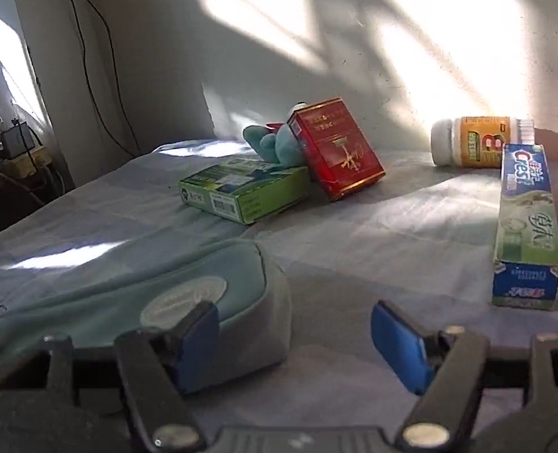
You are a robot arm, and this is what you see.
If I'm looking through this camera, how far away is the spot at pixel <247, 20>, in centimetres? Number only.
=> 51.8
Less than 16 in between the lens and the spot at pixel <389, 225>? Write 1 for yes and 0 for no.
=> 1
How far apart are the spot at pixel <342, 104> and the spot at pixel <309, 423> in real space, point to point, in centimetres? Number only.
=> 30.0
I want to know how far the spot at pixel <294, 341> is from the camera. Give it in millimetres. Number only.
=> 238
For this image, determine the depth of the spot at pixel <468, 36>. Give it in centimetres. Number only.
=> 36.6
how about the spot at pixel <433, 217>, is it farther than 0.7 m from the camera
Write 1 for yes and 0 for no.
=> 0
